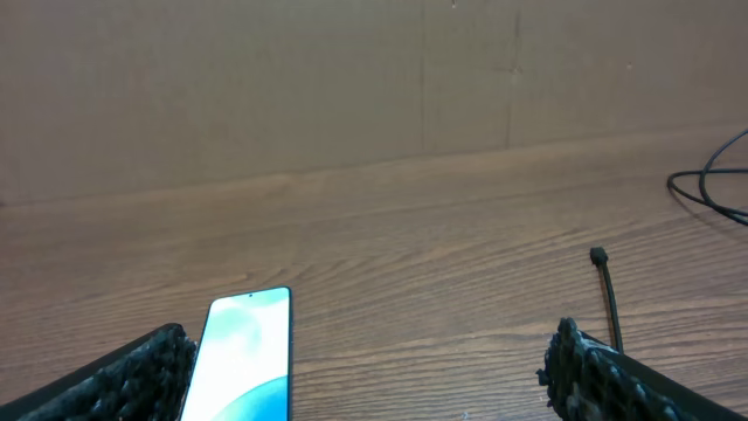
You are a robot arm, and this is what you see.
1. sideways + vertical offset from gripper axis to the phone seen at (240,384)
Left 98 mm, down 163 mm
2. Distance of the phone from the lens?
277 mm
